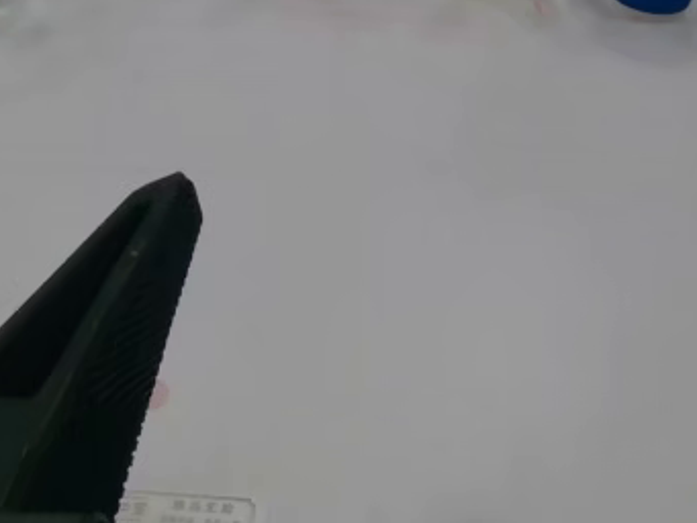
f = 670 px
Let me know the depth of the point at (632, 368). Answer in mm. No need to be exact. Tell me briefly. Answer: Approximately 263 millimeters.
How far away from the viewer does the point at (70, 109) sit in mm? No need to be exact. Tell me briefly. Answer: That's 391 millimeters.
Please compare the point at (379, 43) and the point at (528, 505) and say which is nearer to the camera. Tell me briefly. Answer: The point at (528, 505) is the nearer one.
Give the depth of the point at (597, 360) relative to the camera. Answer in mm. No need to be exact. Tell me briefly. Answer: Around 266 millimeters.
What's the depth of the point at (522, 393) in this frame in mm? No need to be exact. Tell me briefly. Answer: 256 millimeters.
